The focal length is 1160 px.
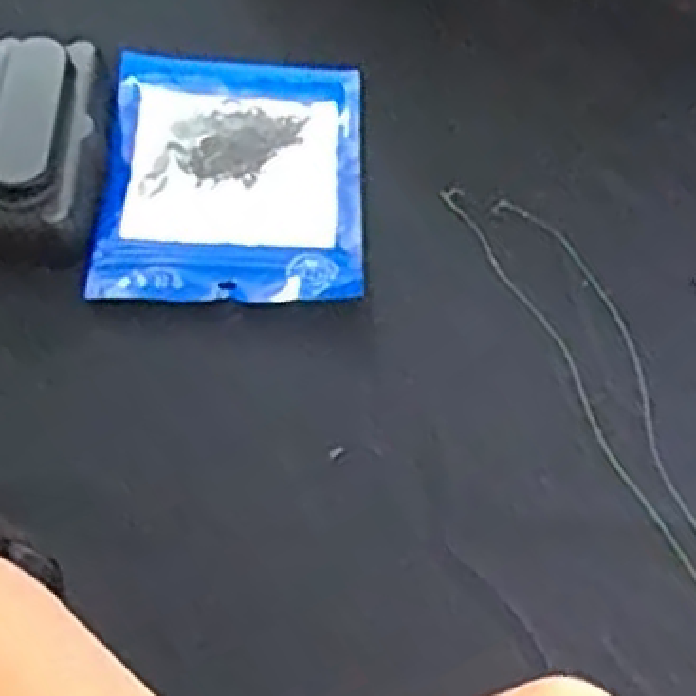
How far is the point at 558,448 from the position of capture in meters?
0.389

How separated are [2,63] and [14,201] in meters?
0.079

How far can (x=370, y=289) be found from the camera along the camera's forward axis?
41.9 cm

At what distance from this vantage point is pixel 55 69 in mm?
457

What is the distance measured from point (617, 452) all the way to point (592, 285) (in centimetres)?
7.6

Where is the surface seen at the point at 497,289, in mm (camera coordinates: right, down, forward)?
(54, -21, 429)

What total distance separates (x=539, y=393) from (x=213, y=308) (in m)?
0.118

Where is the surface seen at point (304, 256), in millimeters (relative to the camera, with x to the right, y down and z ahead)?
(-16, -32, 426)

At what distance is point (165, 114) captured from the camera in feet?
1.573

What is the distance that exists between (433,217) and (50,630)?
261 millimetres

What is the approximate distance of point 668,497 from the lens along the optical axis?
1.248ft

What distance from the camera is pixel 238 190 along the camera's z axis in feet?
1.511

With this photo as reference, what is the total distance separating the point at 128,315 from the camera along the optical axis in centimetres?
41.5

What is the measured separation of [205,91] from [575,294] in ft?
0.580

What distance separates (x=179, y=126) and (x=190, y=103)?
1.7 centimetres

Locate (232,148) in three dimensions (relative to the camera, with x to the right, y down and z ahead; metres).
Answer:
(-0.047, -0.079, 0.472)

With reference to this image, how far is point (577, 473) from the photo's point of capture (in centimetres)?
38.4

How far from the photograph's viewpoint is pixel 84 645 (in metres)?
0.243
